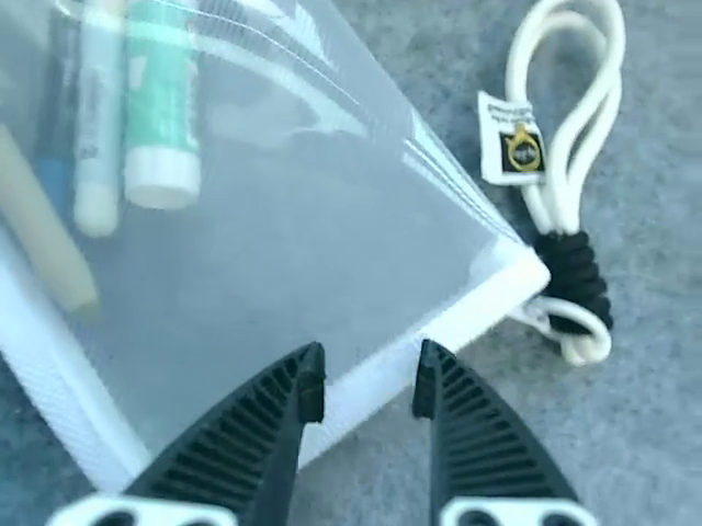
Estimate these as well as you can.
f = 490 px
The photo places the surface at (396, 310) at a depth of 14.6 centimetres.
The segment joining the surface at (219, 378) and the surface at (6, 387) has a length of 5.7 centimetres.
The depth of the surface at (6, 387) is 13.4 centimetres.
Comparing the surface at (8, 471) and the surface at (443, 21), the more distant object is the surface at (443, 21).
